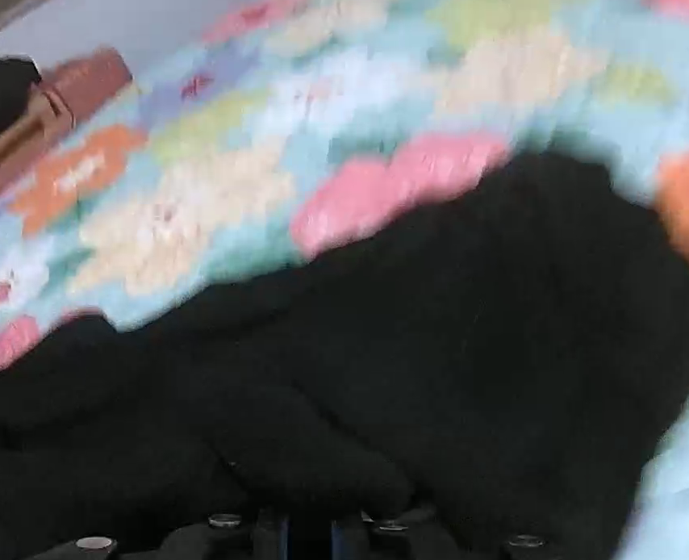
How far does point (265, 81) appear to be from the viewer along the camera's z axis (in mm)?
540

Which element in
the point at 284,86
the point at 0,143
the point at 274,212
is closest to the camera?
the point at 274,212

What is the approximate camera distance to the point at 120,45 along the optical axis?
3.492 ft

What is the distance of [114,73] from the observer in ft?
2.542

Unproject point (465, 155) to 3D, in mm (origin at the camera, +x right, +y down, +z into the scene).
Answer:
(70, -73, 339)

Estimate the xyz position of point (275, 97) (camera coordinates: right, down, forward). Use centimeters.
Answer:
(-5.7, -15.8, 50.0)

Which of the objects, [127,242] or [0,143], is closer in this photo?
[127,242]

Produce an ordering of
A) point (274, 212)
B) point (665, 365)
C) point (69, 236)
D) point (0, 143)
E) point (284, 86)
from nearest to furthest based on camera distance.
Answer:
point (665, 365)
point (274, 212)
point (69, 236)
point (284, 86)
point (0, 143)

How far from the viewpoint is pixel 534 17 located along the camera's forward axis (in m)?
0.470

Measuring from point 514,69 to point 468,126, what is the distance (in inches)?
3.27

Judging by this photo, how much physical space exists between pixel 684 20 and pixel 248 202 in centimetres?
35.9

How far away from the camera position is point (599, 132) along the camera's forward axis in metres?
0.309

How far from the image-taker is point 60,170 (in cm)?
58.1

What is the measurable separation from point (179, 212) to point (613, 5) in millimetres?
395

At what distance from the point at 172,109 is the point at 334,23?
0.193 m

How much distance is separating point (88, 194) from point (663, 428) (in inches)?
18.93

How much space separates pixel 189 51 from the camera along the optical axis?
0.741 m

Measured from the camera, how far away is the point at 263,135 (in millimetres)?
446

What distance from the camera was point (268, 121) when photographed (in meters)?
0.467

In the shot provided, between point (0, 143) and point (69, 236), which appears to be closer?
point (69, 236)

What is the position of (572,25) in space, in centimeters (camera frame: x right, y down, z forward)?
(18.5, -21.1, 43.4)

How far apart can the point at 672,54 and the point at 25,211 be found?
1.889 feet

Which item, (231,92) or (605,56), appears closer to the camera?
(605,56)
